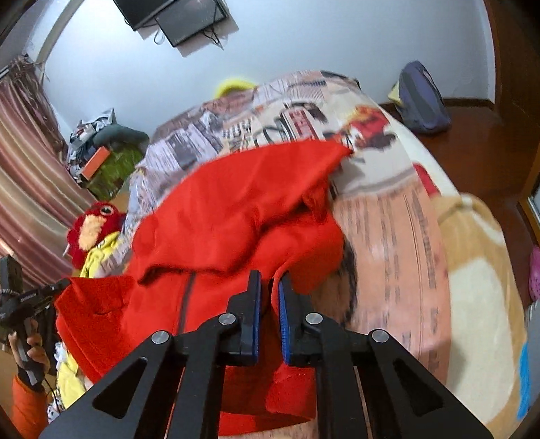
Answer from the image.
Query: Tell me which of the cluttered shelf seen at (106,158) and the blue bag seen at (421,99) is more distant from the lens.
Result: The cluttered shelf.
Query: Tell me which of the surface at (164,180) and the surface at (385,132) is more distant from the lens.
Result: The surface at (164,180).
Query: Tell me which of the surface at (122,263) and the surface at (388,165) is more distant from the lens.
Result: The surface at (122,263).
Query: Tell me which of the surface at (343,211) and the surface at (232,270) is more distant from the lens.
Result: The surface at (343,211).
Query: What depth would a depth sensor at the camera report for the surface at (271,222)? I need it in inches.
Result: 10.4 inches.
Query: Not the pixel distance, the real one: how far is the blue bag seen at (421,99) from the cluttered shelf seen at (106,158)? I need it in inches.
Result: 84.7 inches.
